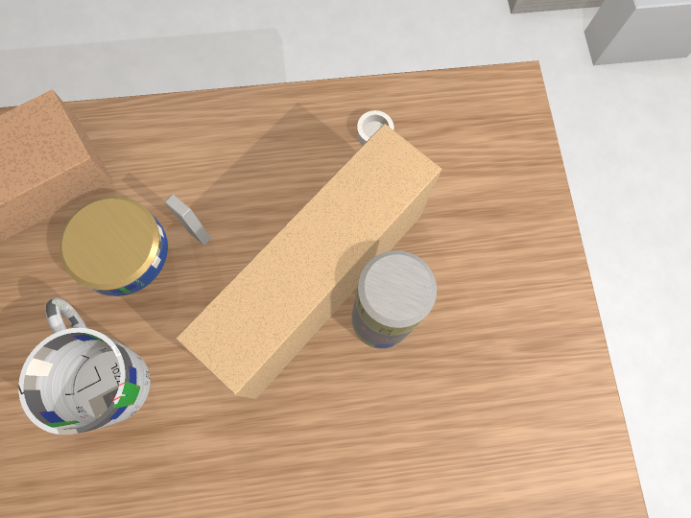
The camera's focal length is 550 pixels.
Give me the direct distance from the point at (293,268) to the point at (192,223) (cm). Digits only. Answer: 11.5
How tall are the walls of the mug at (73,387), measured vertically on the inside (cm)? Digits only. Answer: 7.3
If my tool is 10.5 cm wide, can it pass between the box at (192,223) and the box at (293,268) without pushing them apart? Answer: nope
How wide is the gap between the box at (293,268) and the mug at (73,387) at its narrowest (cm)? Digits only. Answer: 4.7
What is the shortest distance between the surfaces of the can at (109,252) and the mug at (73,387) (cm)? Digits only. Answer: 1.8
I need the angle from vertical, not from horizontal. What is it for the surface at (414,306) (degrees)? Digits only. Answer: 90
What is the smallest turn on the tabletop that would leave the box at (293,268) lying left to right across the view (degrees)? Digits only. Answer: 49
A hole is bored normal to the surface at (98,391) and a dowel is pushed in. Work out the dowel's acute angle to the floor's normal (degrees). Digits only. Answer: 0
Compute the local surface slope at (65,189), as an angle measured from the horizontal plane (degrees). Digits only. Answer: 90
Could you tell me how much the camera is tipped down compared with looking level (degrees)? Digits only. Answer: 74
